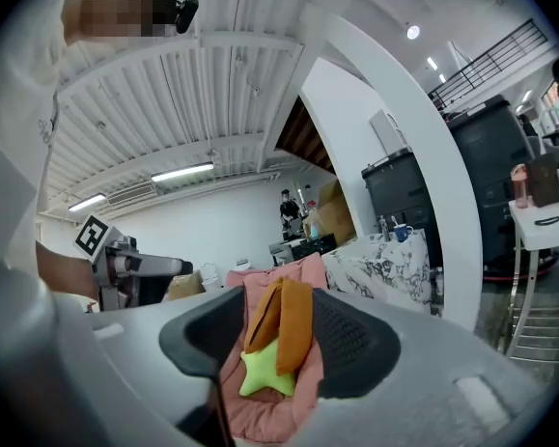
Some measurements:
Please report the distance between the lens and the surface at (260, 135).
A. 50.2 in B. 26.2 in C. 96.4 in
C
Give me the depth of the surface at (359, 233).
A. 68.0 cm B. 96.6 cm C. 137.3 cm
C
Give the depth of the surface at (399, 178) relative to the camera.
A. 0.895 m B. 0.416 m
A
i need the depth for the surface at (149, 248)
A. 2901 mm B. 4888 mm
A
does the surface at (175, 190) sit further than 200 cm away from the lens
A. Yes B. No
A
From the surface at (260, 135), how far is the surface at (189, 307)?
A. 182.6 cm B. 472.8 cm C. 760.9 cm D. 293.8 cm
D
